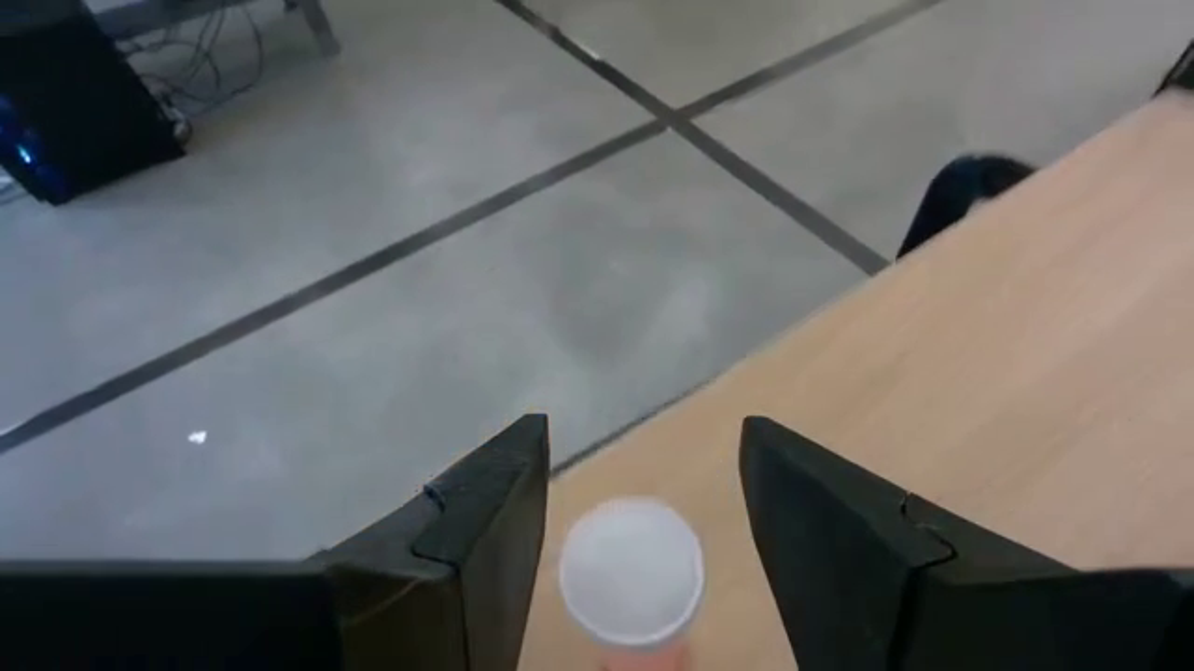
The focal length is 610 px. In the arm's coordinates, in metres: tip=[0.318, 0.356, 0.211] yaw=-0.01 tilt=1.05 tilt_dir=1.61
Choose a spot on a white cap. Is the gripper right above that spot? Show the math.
White cap: pixel (631, 571)
Where the gripper would land: (663, 576)
Offset right in the picture: about -0.006 m
Offset up in the picture: about -0.017 m
Picture right, in the arm's axes = (cos(yaw), sin(yaw)) = (cos(-0.01), sin(-0.01)) = (1.000, -0.010)
Picture up, in the arm's axes = (-sin(yaw), cos(yaw)) = (0.010, 1.000)
Move = offset right * picture right + offset up * picture up = -0.006 * (1.000, -0.010) + (-0.017) * (0.010, 1.000) = (-0.006, -0.017) m
Goal = tip + move = (0.318, 0.356) + (-0.006, -0.017) = (0.312, 0.339) m
Length of the move = sqrt((-0.006)^2 + (-0.017)^2) = 0.018 m
Lined up (within 0.02 m)? 0.018 < 0.02, so yes
